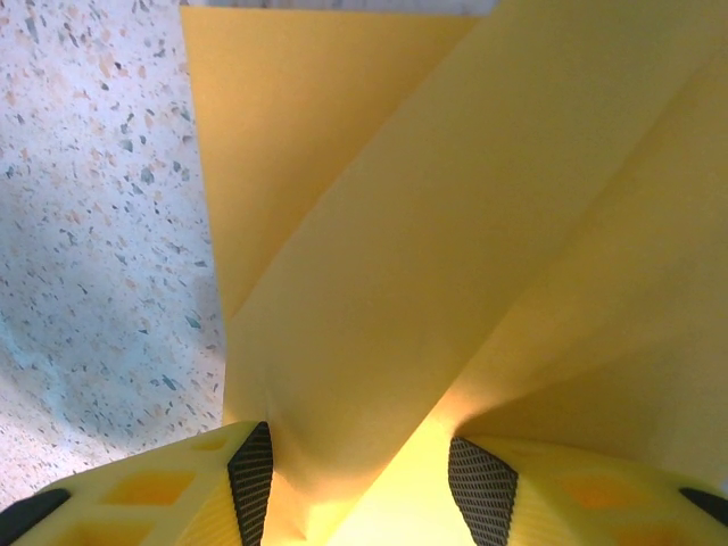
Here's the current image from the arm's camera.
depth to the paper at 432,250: 7 cm
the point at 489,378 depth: 7 cm
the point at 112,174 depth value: 9 cm
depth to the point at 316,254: 7 cm
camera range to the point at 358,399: 8 cm
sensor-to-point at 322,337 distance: 8 cm
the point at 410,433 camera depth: 8 cm
